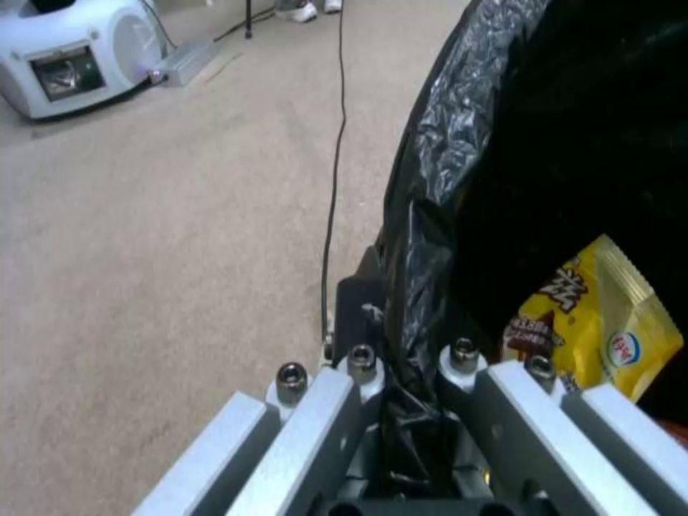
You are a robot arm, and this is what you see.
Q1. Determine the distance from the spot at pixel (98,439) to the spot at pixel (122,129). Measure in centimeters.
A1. About 79.4 centimeters

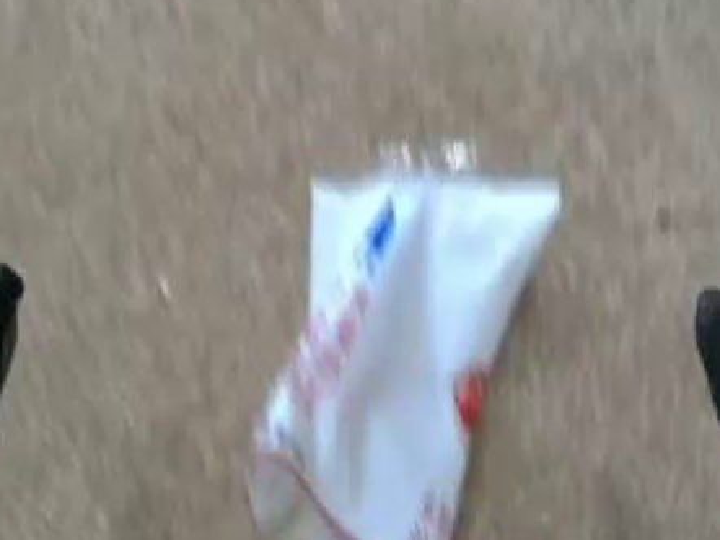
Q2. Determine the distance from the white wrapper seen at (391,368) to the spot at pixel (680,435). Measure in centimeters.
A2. About 6.5 centimeters

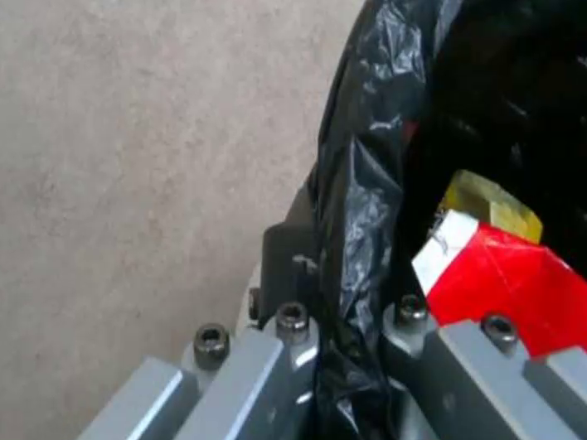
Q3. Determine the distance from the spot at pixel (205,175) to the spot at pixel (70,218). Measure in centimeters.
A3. About 11.6 centimeters

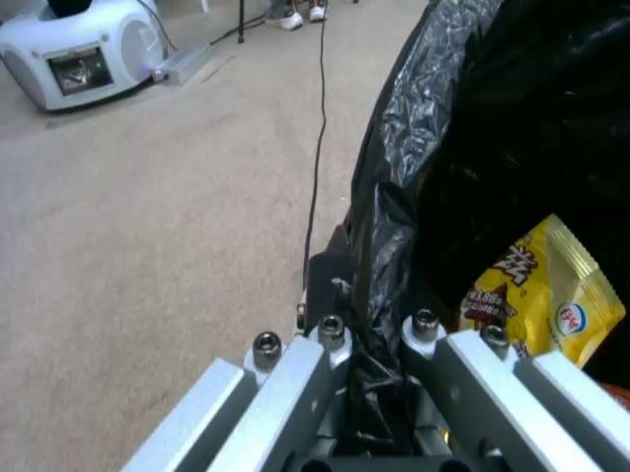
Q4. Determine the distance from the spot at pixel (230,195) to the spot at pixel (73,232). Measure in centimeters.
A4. About 34.5 centimeters

